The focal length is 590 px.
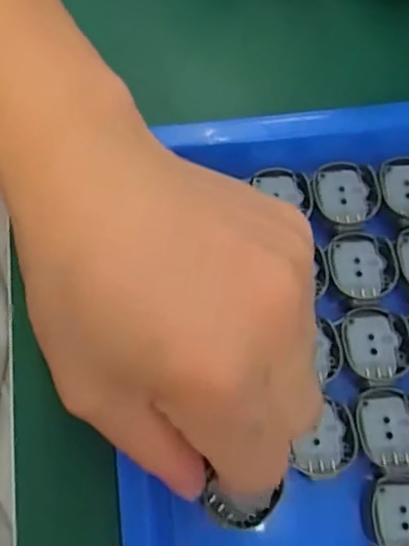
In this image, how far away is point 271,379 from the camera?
151 millimetres

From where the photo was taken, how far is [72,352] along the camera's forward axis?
0.163m

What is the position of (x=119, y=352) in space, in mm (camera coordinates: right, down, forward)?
(-22, 20, 149)

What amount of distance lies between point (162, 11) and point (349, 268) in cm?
18.9

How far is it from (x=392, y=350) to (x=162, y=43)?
0.216 metres

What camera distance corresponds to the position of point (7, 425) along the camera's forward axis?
0.354 meters

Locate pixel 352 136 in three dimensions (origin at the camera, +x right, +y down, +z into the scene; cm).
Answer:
(5.7, -5.3, 23.3)

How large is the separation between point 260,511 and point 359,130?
146 millimetres

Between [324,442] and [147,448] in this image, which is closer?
[147,448]

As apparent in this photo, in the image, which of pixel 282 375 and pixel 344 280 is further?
pixel 344 280

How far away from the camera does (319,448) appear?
22.0 cm

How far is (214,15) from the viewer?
31.1 cm

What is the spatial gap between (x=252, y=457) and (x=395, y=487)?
0.083 m

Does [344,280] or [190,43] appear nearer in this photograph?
[344,280]

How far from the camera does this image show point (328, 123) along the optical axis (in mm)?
232

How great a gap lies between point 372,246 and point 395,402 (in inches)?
2.32

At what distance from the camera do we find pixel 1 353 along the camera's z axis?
0.342 meters

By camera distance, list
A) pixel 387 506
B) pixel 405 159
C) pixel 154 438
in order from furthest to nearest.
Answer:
pixel 405 159 > pixel 387 506 > pixel 154 438

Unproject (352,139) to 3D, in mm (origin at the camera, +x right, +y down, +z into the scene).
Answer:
(57, -52, 234)

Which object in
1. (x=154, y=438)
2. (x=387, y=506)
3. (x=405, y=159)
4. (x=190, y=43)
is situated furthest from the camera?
(x=190, y=43)

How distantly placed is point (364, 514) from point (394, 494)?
0.050 feet

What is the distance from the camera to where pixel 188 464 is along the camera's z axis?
188 millimetres

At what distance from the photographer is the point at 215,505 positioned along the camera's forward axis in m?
0.213
